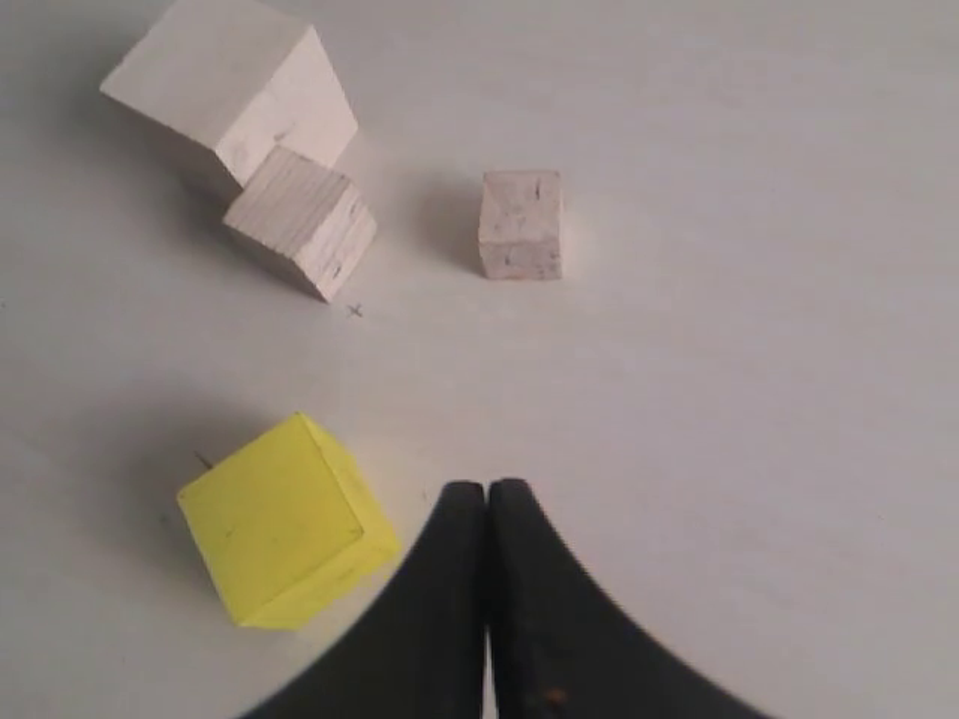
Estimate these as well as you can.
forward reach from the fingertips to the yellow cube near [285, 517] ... 15.1cm
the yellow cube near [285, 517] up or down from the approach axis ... down
